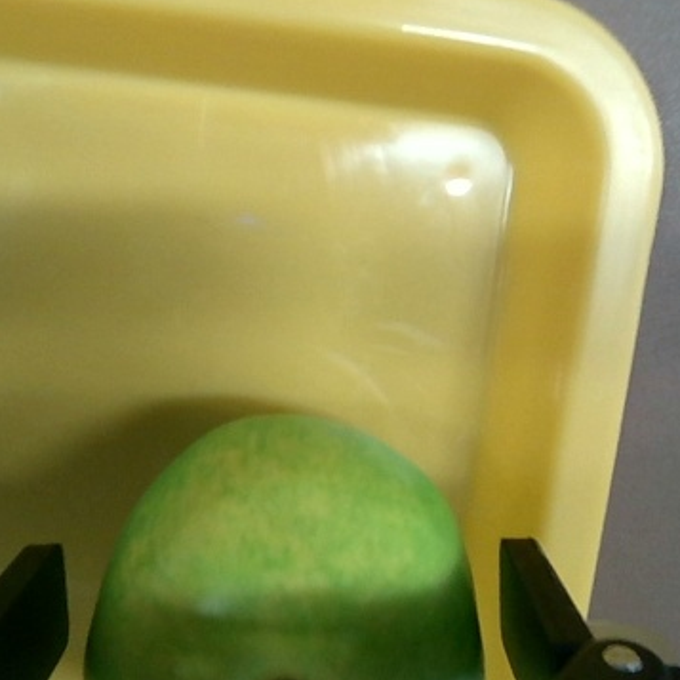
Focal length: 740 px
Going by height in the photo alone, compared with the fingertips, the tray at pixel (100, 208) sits higher.
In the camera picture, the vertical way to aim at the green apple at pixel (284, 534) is up.
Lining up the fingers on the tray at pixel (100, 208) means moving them 4.4 cm left and 7.7 cm up.
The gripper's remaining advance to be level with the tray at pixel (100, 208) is 1.9 cm.
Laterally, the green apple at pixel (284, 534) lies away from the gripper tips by 0.2 cm right.
